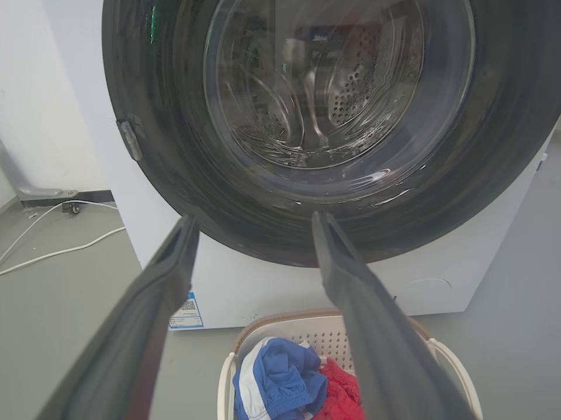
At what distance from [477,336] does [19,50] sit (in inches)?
53.91

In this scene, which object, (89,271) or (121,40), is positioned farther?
(89,271)

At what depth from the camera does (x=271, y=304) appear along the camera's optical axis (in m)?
0.54

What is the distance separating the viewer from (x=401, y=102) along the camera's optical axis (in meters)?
0.39

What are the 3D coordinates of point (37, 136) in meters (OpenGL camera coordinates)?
(-0.819, 0.247, -0.909)

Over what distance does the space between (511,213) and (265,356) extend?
430 millimetres

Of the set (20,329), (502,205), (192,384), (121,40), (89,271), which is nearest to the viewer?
(121,40)

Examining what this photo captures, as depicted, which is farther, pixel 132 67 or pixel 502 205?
pixel 502 205

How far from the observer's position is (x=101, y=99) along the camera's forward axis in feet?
1.04

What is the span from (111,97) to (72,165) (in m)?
0.89

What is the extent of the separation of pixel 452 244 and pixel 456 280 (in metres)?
0.10

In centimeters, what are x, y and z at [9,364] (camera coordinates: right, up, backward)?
(-56.3, -32.5, -55.6)

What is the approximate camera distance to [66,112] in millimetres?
875

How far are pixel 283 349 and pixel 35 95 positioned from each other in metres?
1.04

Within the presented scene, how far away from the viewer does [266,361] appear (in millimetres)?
378

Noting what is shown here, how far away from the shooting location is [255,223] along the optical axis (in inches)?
15.46

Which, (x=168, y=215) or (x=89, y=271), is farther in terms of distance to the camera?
(x=89, y=271)

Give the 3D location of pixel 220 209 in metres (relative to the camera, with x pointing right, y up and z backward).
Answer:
(-0.080, 0.000, -0.375)

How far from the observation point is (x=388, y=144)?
41.6 centimetres

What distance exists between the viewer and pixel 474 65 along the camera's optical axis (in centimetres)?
30.9

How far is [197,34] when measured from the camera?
29.1 centimetres

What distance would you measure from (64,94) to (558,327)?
4.575 feet

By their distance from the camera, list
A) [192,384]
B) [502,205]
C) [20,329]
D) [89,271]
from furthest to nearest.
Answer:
[89,271], [20,329], [192,384], [502,205]
